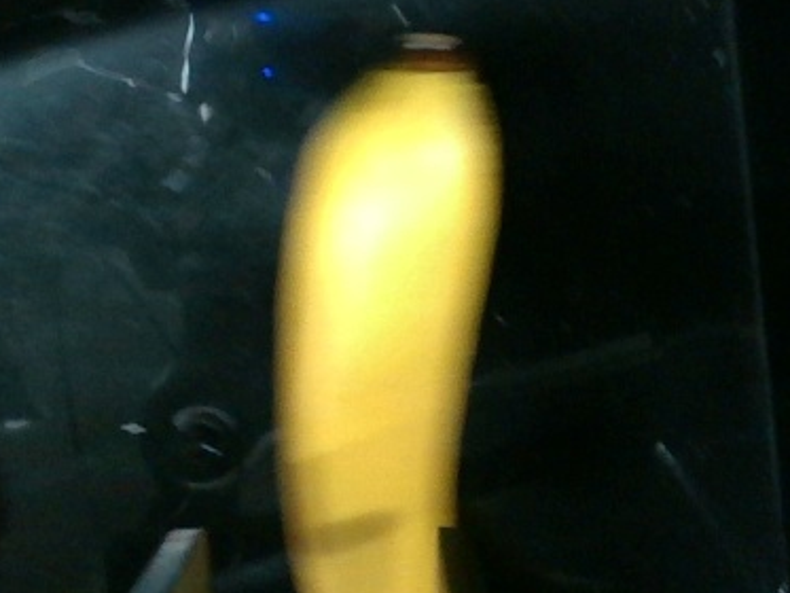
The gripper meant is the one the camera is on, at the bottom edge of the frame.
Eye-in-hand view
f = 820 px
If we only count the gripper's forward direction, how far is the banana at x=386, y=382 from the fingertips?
0.007 meters.
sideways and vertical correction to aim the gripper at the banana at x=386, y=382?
Right by 0.013 meters / up by 0.038 meters.
